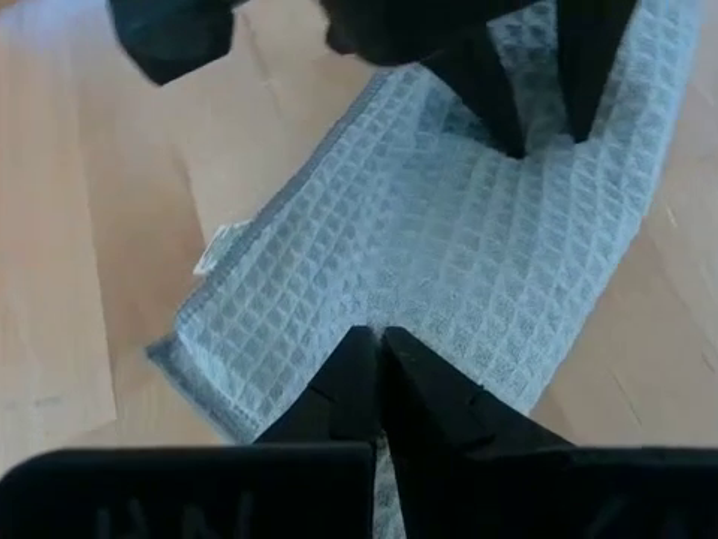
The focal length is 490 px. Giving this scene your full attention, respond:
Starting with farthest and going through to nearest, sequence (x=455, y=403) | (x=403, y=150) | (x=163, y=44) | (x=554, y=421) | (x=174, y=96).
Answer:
(x=174, y=96)
(x=403, y=150)
(x=554, y=421)
(x=163, y=44)
(x=455, y=403)

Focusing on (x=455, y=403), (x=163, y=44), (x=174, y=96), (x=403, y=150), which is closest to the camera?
(x=455, y=403)

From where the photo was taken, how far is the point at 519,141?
0.522 feet

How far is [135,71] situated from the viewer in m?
0.242

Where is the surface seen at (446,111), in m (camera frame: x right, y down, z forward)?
(0.030, -0.055, 0.171)

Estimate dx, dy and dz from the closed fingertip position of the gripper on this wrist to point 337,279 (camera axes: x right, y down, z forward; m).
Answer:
(-0.012, -0.017, 0.047)

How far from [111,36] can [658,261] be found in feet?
0.920

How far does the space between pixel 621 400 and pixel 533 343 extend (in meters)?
0.030

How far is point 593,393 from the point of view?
14.5cm

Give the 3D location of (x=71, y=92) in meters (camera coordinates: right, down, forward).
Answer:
(-0.150, -0.093, 0.244)

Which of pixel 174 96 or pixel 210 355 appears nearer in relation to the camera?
pixel 210 355

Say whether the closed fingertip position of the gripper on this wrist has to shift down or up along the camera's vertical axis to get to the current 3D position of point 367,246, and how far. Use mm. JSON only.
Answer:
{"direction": "up", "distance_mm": 28}

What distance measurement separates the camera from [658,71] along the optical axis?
0.531 ft

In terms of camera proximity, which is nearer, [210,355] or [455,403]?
[455,403]

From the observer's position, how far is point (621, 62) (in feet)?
0.528

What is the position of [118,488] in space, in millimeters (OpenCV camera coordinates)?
(-17, 16, 34)

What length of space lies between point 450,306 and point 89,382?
0.135m

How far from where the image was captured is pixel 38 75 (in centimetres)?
25.5

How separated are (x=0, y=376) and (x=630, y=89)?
251mm

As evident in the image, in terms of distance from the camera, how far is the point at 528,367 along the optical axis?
0.143 meters

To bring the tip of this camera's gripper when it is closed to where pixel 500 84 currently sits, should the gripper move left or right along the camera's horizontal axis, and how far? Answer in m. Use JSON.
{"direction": "right", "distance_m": 0.037}

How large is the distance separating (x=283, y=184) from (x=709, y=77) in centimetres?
16.4

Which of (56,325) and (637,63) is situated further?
(56,325)

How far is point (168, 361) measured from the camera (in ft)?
0.551

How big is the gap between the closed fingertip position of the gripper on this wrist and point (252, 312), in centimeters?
6.3

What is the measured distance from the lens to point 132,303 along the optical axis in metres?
0.185
